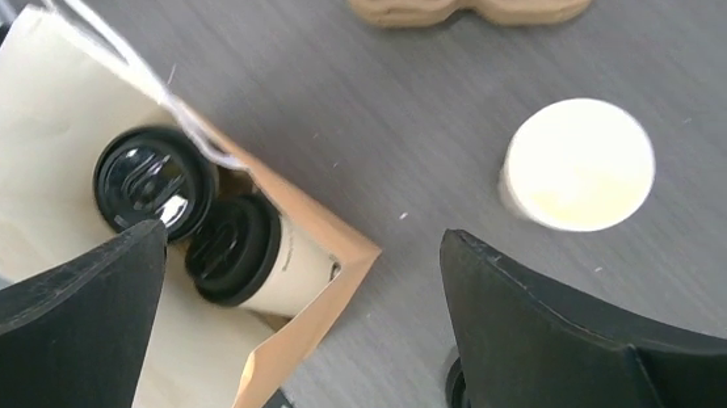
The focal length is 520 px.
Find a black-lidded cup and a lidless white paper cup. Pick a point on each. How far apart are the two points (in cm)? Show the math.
Black-lidded cup: pixel (251, 260), depth ≈ 35.6 cm
Lidless white paper cup: pixel (578, 172), depth ≈ 33.8 cm
Difference in the image plane ≈ 22.6 cm
Depth difference = 35.6 - 33.8 = 1.8 cm
Distance = √(difference in the image plane² + depth difference²) = √(22.6² + 1.8²) = 22.7 cm
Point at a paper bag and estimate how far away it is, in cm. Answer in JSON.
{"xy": [3, 179], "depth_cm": 31.1}
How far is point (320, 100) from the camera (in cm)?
50.9
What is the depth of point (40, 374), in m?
0.081
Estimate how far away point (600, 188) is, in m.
0.334
